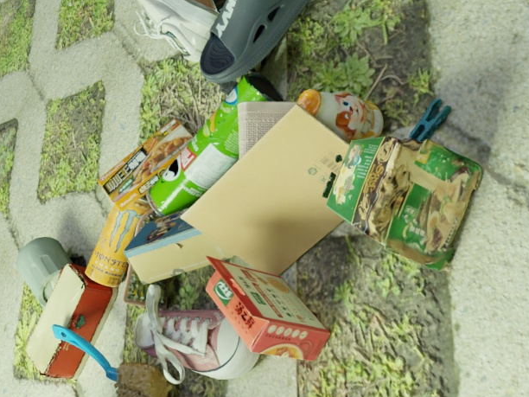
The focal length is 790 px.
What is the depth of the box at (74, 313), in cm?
124.9
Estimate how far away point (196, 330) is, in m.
0.979
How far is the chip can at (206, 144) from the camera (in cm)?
109.5
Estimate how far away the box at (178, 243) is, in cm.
103.7
